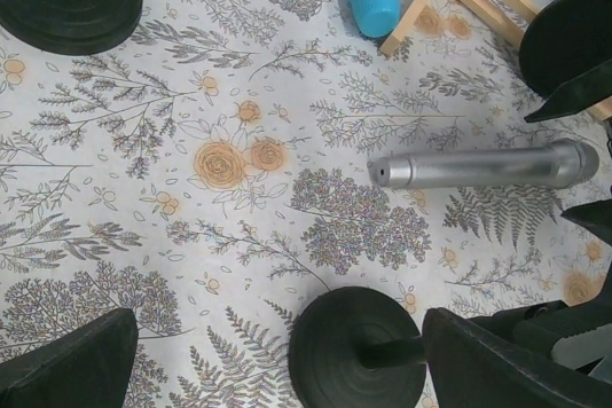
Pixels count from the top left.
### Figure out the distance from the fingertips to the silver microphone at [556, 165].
~15.1 in.

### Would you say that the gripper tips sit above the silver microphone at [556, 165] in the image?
No.

